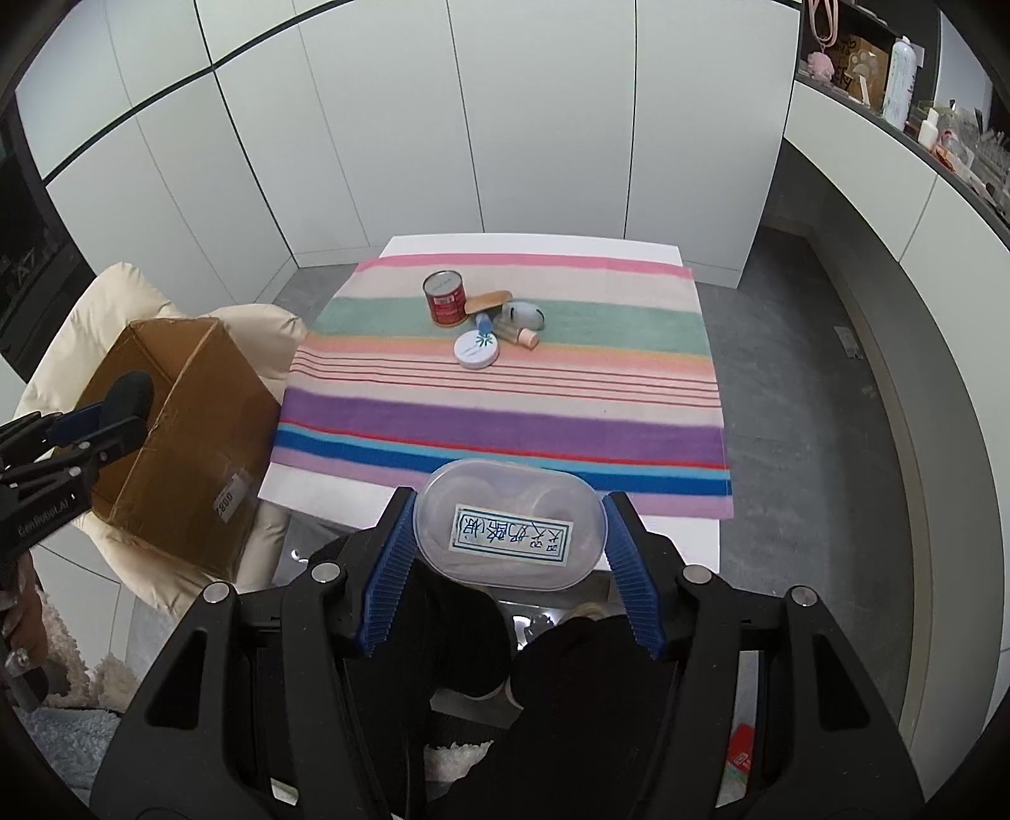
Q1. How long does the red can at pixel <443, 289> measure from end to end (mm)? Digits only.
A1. 80

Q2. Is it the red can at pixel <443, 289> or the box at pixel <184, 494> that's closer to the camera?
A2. box

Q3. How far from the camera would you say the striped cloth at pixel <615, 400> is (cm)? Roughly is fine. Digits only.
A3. 45

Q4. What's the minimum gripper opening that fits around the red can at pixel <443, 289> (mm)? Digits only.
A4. 51

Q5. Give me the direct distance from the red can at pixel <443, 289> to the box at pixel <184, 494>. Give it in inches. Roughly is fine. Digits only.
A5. 16

